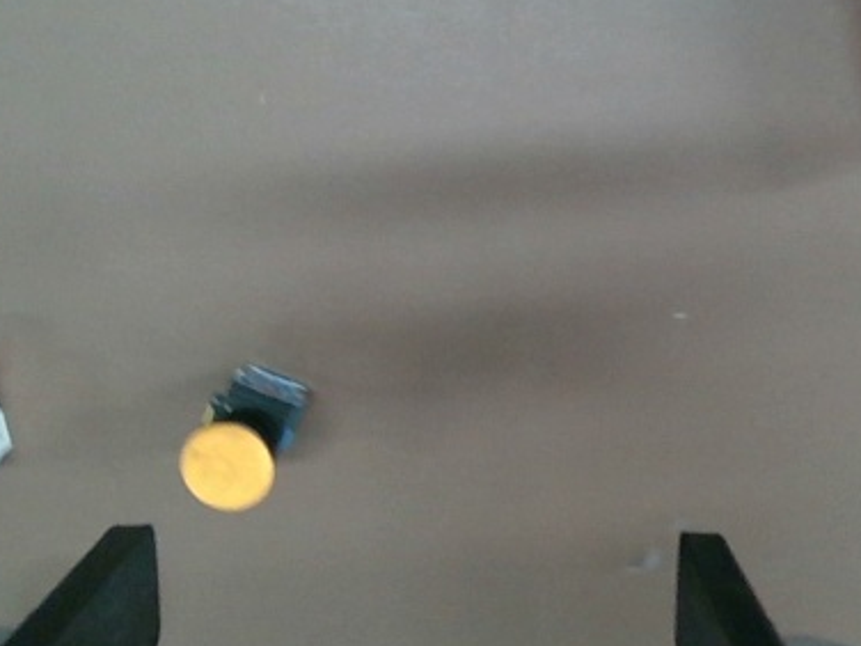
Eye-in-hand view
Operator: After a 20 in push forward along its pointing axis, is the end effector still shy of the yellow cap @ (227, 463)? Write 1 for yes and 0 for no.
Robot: 0
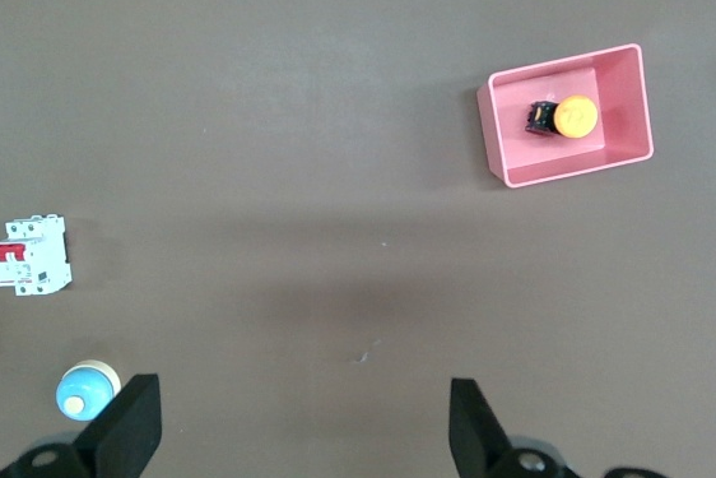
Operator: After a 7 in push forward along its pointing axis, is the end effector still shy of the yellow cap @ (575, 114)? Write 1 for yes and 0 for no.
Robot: 1
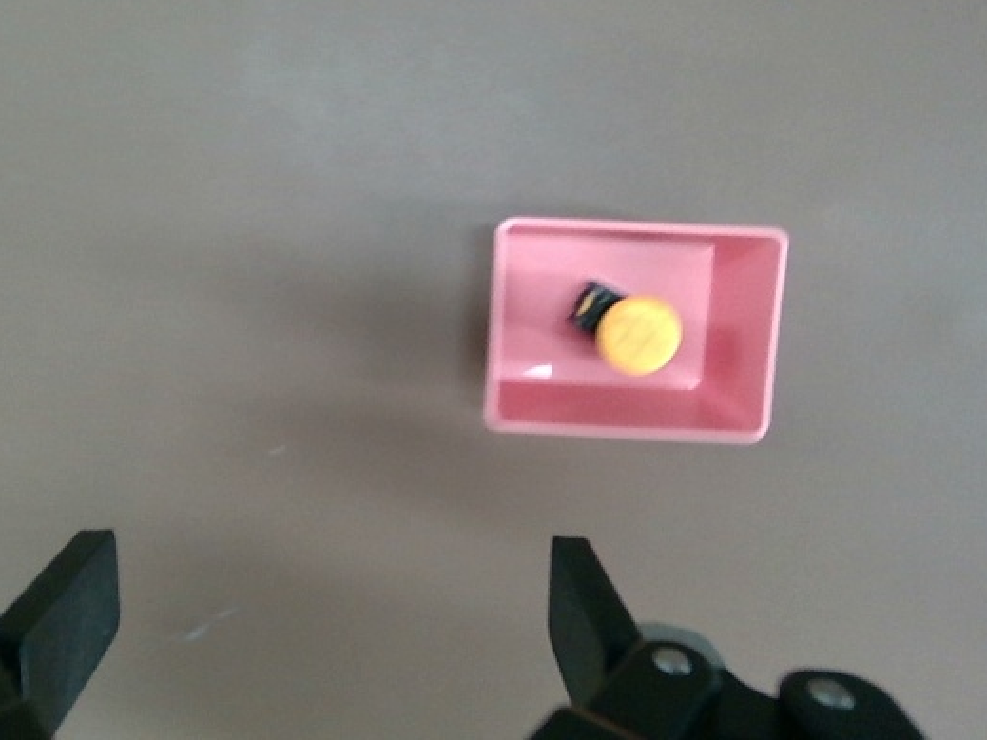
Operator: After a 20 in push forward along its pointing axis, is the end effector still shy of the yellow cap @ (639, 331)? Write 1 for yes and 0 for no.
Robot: 0
